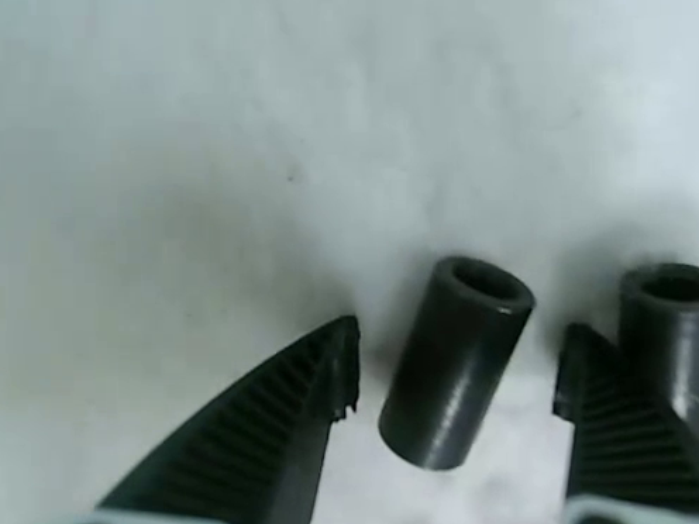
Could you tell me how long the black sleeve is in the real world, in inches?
1.6 inches.
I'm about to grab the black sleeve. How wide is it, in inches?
0.7 inches.
